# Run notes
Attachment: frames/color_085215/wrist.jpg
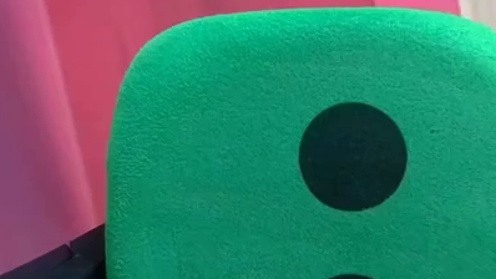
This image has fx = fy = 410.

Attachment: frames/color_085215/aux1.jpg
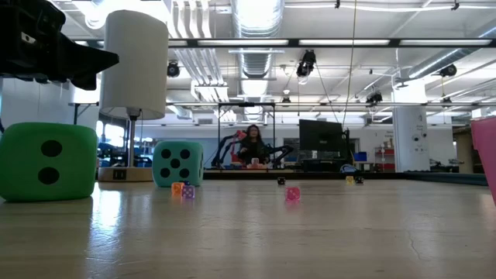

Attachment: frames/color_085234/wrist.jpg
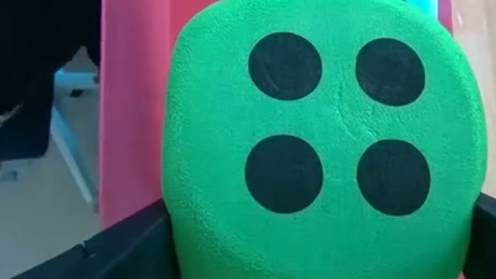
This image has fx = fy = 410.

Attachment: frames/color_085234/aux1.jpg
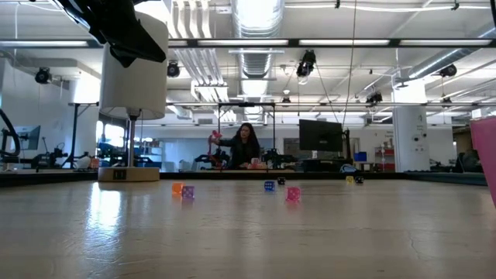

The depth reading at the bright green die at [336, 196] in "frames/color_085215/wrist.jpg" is 61 mm.
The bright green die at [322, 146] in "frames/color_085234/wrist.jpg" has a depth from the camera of 88 mm.
